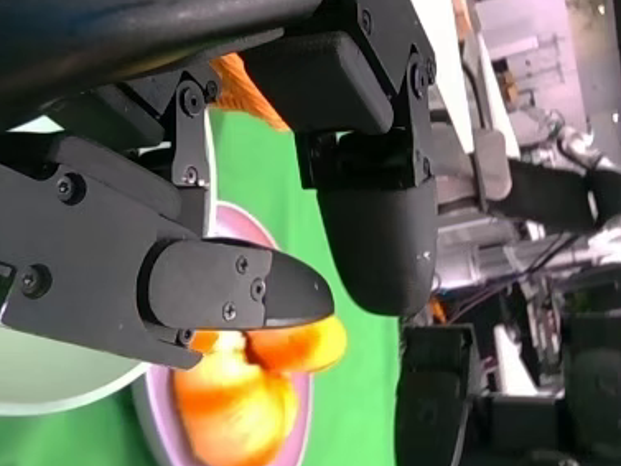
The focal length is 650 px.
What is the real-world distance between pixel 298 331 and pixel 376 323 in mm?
343

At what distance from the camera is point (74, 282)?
10.2 centimetres

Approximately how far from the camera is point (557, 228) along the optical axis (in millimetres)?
2095

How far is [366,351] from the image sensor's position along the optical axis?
27.32 inches

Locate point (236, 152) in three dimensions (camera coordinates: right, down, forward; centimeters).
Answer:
(-5.9, -6.4, 51.7)

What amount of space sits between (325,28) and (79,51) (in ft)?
0.248

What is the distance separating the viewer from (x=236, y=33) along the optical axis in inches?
3.44

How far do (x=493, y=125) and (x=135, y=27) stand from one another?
2441 millimetres

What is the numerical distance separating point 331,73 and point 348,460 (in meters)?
0.522

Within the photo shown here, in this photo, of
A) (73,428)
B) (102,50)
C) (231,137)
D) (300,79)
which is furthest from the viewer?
(231,137)

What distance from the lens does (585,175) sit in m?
2.294

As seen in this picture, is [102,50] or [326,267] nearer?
[102,50]

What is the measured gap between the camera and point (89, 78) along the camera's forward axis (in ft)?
0.242

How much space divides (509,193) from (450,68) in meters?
0.796

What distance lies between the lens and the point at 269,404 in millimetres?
395

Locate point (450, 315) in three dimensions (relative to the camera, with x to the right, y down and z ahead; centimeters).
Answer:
(64.6, 37.7, 299.2)

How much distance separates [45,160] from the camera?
100 mm

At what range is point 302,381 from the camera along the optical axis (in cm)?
49.1

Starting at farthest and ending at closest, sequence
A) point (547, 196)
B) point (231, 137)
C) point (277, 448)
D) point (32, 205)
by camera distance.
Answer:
point (547, 196)
point (231, 137)
point (277, 448)
point (32, 205)

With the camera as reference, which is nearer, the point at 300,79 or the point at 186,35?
the point at 186,35

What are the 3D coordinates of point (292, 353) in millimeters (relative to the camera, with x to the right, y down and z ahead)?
(-11, 75, 412)

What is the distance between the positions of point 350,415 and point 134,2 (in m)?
0.589

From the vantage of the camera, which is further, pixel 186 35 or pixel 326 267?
pixel 326 267
